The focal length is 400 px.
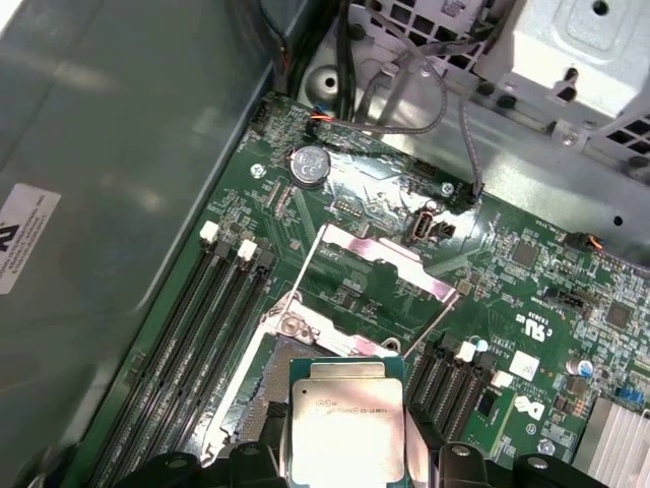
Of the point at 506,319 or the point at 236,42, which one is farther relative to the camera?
the point at 506,319

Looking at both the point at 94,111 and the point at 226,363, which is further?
the point at 226,363

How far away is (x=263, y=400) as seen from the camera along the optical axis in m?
0.20

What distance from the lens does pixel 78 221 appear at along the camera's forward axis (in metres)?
0.12

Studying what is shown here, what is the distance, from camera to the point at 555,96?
5.46 inches

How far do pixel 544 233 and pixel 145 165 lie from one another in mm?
197

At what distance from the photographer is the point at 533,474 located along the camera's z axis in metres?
0.10

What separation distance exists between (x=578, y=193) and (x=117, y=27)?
23.9cm

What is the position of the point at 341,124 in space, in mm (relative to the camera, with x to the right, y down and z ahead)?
(8, -61, 198)

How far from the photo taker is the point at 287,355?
7.86 inches

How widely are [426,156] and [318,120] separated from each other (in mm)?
69

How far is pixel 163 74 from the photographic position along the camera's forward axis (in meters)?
0.13

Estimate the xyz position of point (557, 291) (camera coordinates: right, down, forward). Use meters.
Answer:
(0.121, 0.022, 0.208)

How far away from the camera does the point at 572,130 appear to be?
23.2 cm

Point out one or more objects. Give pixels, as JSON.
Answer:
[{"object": "cpu cover", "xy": [391, 262]}]

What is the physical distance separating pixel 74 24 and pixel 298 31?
0.526 feet

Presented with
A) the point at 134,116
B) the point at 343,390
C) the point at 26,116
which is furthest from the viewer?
the point at 343,390

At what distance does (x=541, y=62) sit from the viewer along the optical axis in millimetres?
136
